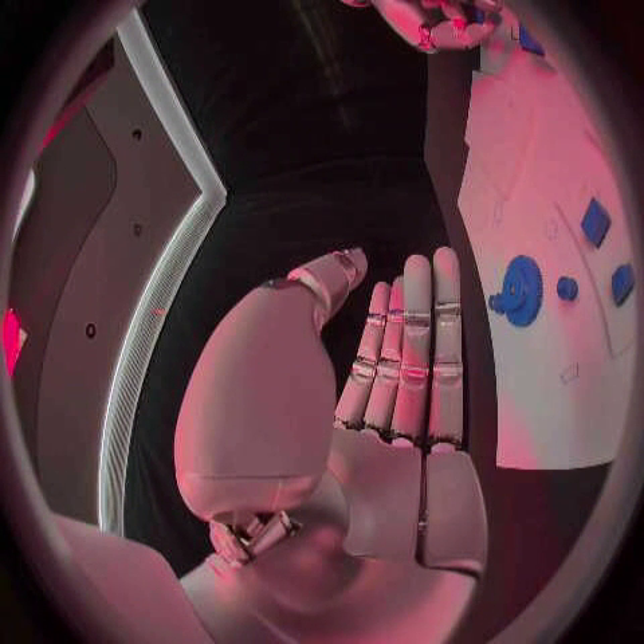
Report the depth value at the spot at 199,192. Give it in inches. 45.2
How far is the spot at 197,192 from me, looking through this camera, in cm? 114.2
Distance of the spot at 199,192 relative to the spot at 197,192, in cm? 1.1
